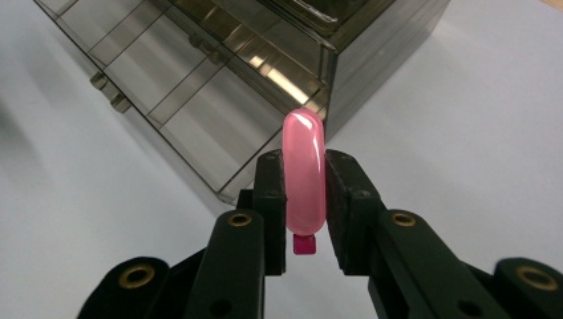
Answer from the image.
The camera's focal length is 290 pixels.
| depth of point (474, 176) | 192 mm |
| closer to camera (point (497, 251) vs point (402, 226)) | point (402, 226) |
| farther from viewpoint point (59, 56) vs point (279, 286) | point (59, 56) |
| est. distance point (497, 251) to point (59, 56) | 378 mm |
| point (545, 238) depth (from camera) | 176 mm |
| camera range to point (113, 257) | 198 mm |
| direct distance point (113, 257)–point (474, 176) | 252 mm |
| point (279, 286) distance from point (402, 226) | 134 mm |
